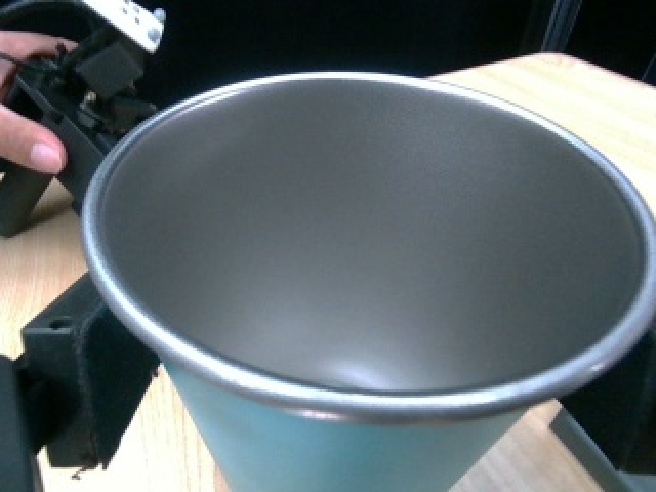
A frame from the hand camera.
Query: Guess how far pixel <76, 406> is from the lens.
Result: Looks like 2.5 inches.
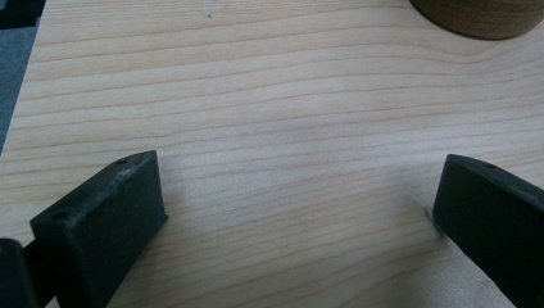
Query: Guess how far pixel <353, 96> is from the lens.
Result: Looks like 4.6 inches.
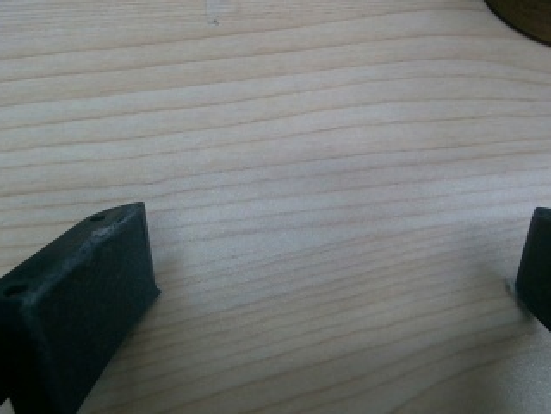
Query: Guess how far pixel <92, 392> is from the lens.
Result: Looks like 3.5 inches.
